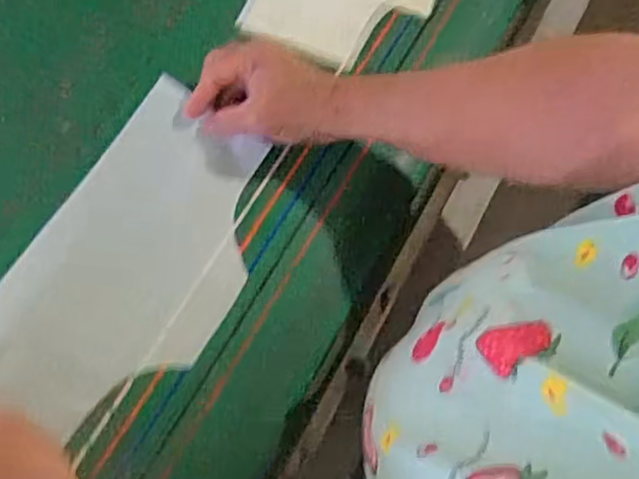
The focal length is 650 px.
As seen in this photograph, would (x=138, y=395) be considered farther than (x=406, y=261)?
No

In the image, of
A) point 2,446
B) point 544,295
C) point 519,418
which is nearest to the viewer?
point 519,418

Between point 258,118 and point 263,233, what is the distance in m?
0.100

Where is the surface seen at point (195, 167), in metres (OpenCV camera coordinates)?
(-0.114, -0.067, 0.597)

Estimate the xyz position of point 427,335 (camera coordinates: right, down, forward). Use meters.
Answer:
(0.068, 0.061, 0.419)

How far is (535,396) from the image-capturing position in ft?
0.990

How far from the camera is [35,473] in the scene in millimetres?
445

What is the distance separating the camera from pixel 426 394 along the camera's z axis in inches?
14.88

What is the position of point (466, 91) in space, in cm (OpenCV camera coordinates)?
(11.0, -11.2, 49.8)

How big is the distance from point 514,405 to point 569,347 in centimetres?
3.8

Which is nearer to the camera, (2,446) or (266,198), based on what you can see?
(2,446)

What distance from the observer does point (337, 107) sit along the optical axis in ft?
1.750

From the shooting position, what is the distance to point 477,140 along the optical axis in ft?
1.625

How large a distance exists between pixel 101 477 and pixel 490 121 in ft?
1.281

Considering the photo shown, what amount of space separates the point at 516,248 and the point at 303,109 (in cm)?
21.7

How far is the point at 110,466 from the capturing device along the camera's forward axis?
0.485 meters

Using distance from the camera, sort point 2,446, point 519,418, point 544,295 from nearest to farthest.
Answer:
point 519,418
point 544,295
point 2,446

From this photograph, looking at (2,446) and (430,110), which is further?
(430,110)

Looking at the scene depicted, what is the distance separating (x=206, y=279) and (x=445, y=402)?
25.9 centimetres

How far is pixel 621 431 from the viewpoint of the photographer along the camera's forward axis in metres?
0.253

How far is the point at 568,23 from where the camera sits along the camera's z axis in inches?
30.96

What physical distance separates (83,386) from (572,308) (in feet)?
1.231

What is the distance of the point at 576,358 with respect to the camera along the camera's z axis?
0.996 ft
